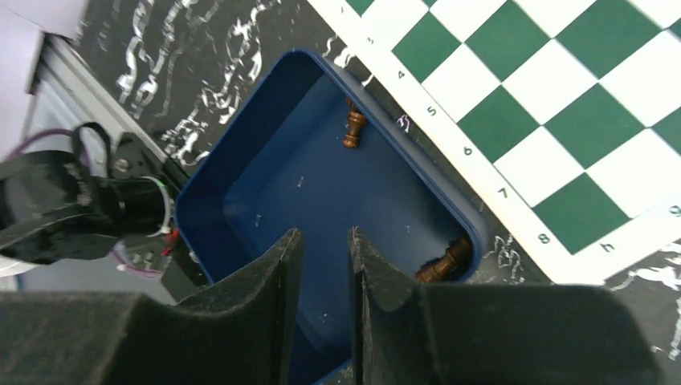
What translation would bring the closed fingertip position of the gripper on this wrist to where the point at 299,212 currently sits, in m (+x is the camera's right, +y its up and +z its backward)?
(-0.029, 0.003, -0.153)

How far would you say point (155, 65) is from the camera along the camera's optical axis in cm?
37.7

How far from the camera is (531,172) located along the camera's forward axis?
0.723 feet

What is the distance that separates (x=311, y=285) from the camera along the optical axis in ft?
0.99

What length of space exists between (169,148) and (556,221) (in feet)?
1.20

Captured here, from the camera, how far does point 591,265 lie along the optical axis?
8.24 inches

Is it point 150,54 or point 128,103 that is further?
point 128,103

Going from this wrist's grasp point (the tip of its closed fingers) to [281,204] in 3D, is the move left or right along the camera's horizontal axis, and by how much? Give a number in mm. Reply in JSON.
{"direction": "left", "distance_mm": 45}

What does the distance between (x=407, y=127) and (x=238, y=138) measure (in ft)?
0.43

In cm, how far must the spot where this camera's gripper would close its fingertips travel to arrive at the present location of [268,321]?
6.6

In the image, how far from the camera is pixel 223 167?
0.30m

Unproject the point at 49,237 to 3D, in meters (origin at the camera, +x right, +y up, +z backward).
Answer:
(-0.216, -0.030, -0.254)

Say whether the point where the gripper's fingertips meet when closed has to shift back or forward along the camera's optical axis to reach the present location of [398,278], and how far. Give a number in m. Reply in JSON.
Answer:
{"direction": "back", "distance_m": 0.060}

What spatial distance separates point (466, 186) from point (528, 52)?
0.301ft

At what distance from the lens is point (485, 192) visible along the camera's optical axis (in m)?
0.23

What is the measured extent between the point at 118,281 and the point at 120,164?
150 millimetres

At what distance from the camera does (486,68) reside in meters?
0.23

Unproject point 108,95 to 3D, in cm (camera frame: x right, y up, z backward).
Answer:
(-28.3, 12.3, -42.0)

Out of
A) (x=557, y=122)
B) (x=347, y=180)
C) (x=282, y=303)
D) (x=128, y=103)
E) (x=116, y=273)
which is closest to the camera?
(x=282, y=303)

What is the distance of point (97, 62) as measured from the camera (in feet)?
1.40

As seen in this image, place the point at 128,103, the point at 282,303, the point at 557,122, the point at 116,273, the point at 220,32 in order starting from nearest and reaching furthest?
the point at 282,303, the point at 557,122, the point at 220,32, the point at 128,103, the point at 116,273

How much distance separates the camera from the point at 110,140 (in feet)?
1.27

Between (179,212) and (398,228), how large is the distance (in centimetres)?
18.3

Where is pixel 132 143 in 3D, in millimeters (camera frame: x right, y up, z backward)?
(-240, 61, -396)

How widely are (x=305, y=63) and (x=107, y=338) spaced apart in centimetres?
24.6

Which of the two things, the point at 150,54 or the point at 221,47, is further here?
the point at 150,54

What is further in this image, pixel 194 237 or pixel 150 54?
pixel 150 54
